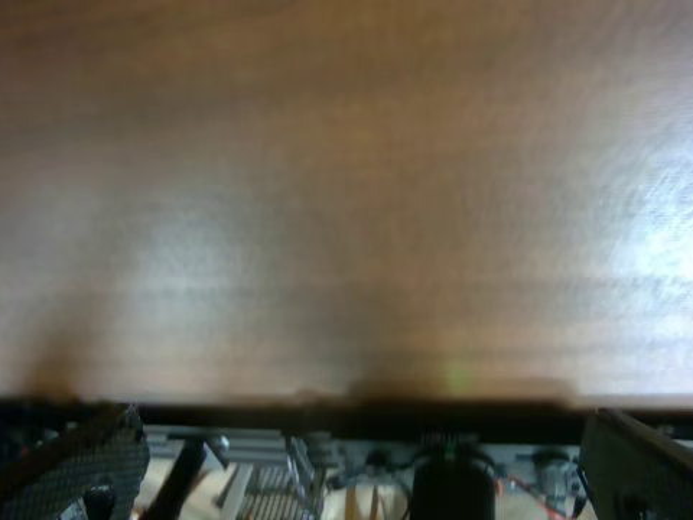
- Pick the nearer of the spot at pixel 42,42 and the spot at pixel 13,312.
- I'd say the spot at pixel 42,42.
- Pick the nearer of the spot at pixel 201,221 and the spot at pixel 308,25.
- I'd say the spot at pixel 308,25.
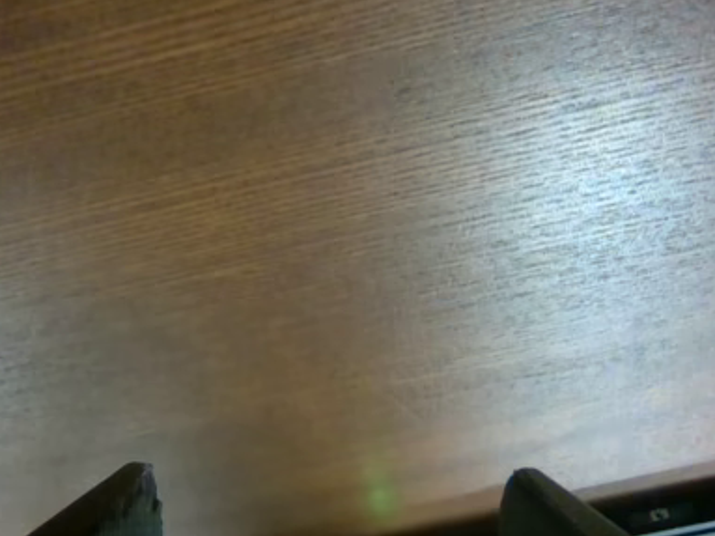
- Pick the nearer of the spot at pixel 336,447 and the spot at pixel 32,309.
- I'd say the spot at pixel 32,309.
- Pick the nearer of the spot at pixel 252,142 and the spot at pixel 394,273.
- I'd say the spot at pixel 252,142.
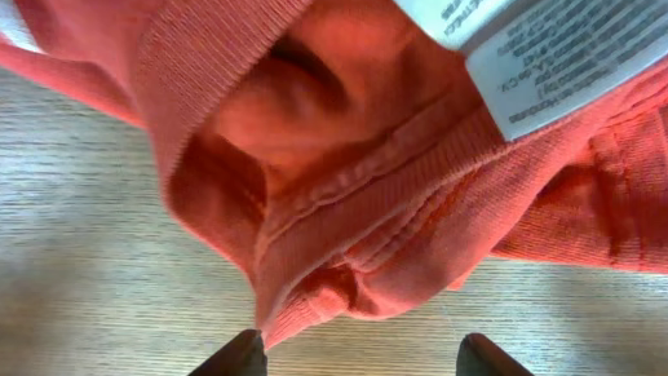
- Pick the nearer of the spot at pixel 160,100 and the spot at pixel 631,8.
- I'd say the spot at pixel 631,8.
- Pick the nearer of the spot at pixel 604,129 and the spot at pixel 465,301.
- I'd say the spot at pixel 604,129.
